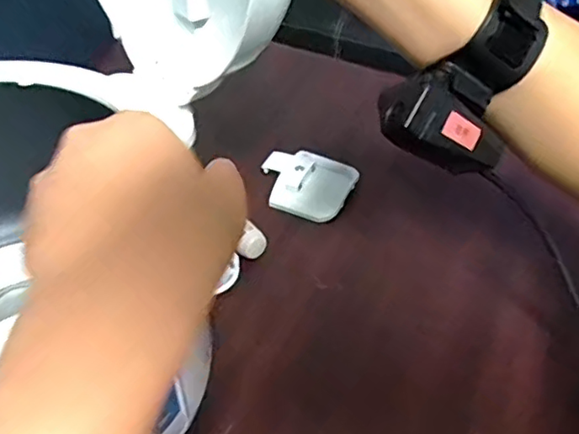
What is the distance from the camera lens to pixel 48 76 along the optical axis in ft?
1.090

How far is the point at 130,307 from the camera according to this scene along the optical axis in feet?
0.572

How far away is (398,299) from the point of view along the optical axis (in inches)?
17.30

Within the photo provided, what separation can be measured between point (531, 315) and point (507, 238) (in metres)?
0.077

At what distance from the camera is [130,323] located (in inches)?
6.76

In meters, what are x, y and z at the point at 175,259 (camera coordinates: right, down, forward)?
(-0.035, 0.013, 0.186)

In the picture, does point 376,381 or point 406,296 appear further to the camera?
point 406,296

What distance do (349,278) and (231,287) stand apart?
0.294ft

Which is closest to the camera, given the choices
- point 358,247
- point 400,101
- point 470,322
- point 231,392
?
point 400,101

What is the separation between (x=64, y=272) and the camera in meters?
0.177

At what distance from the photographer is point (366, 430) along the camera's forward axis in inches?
14.34

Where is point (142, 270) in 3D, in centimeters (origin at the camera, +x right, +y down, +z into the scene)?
(-4.4, 1.6, 18.1)

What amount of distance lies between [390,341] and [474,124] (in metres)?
0.175

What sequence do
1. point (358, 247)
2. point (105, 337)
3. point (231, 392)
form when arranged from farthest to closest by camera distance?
point (358, 247)
point (231, 392)
point (105, 337)

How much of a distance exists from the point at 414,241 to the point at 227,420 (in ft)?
0.671

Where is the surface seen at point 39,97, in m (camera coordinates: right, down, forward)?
(-0.140, -0.067, 0.342)

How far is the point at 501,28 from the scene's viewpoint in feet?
0.919

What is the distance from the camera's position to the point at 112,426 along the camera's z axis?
0.153 metres

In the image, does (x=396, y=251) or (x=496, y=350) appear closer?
(x=496, y=350)

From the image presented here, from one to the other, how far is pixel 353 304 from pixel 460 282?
8.9 cm

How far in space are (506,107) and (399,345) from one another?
0.179 m

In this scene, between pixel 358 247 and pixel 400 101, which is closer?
pixel 400 101

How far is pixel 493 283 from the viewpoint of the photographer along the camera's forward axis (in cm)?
45.6
